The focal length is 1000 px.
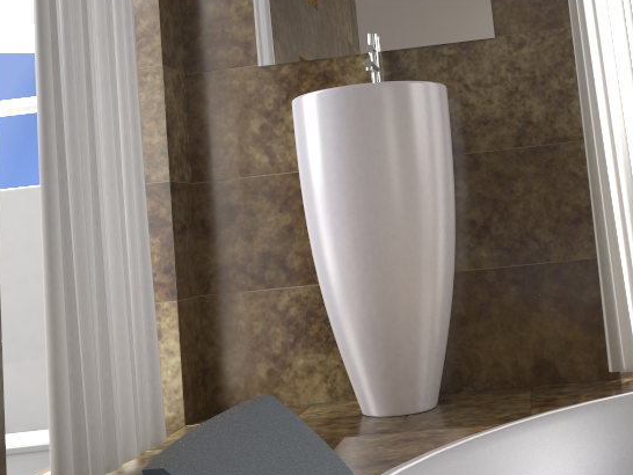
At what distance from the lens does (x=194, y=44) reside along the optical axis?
10.7 feet

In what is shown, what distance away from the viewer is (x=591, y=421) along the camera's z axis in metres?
1.51

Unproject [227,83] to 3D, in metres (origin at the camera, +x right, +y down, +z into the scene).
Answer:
(-0.29, -0.50, 3.25)

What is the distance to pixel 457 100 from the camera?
10.2 feet

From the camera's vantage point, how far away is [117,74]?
8.72 feet

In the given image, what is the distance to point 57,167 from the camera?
2.24 meters

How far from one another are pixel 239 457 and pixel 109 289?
162 cm

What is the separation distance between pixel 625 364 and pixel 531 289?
344mm

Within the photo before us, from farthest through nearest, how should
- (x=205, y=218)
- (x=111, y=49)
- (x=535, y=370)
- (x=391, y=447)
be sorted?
1. (x=205, y=218)
2. (x=535, y=370)
3. (x=111, y=49)
4. (x=391, y=447)

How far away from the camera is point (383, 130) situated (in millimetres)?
2708

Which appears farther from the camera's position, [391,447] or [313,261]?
[313,261]

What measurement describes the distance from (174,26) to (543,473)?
2.20 meters

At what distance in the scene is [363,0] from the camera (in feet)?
10.3

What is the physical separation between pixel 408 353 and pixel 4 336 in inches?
47.4

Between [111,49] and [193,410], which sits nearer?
[111,49]

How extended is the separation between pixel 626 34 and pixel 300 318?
1.34 metres

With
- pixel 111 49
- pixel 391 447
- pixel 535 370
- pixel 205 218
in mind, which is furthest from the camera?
pixel 205 218

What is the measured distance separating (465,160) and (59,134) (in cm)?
132

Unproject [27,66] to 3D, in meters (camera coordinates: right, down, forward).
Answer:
(-0.88, -0.53, 3.11)

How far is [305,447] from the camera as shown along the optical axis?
107 centimetres

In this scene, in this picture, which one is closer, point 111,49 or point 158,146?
point 111,49

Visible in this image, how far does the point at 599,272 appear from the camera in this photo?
9.75ft

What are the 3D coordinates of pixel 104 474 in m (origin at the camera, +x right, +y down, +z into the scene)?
(-0.49, 0.54, 2.53)
